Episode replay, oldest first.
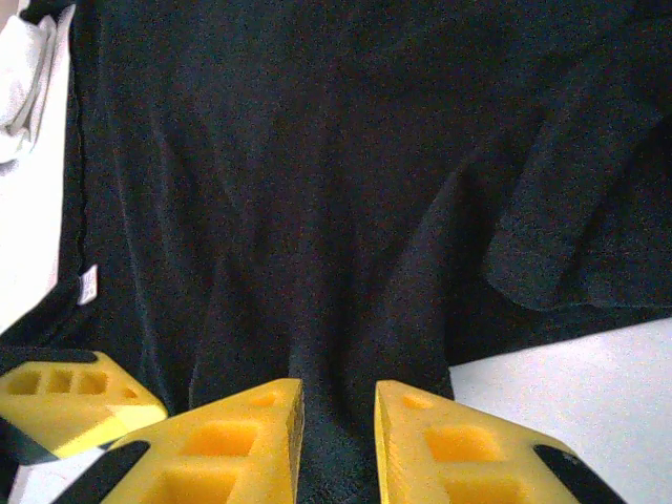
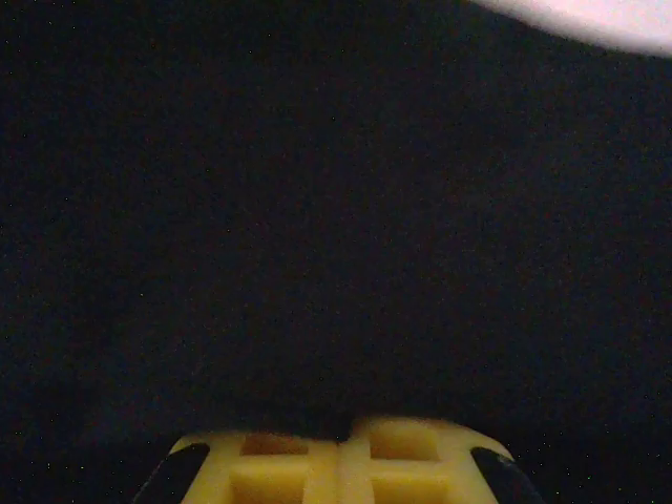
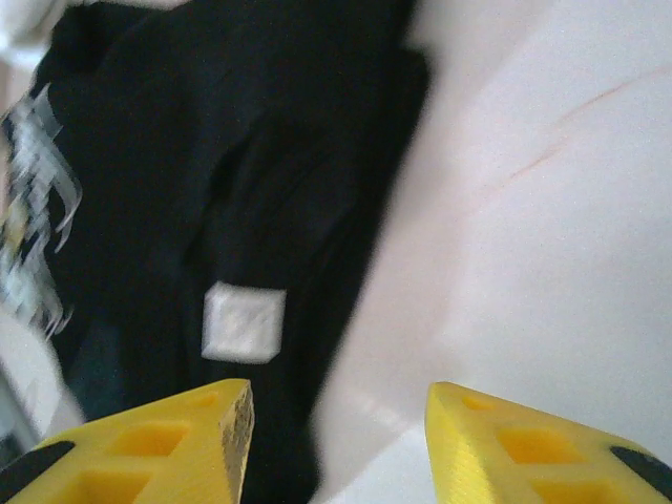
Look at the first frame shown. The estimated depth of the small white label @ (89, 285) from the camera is 13 in.
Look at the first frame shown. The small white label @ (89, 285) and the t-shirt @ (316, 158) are 9 in apart.
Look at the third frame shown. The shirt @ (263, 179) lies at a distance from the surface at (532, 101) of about 4 in.
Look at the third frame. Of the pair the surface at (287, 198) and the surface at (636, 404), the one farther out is the surface at (287, 198).
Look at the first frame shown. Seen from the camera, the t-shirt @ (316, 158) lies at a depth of 8 in.
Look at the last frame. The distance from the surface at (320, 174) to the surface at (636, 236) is 4 in.
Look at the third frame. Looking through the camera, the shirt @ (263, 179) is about 6 in away.
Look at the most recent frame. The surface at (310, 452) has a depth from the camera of 7 in.
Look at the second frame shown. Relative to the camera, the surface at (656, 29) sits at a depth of 6 in.
